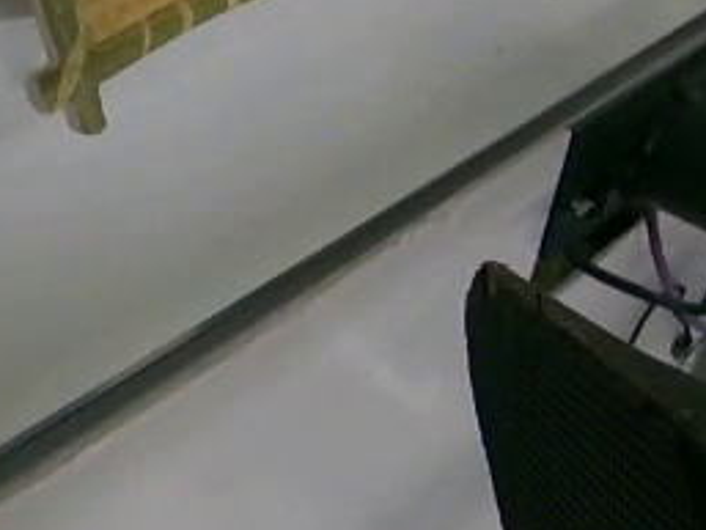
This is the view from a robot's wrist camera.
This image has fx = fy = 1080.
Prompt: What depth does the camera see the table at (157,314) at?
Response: 34.4 centimetres.

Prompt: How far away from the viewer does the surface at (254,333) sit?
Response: 38.9 centimetres.

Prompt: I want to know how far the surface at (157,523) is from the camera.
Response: 40.2 centimetres.

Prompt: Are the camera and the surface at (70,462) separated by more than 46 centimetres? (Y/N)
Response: N.

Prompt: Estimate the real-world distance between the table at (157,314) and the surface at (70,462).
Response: 5.4 centimetres.

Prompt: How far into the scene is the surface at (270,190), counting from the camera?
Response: 36.3 centimetres.

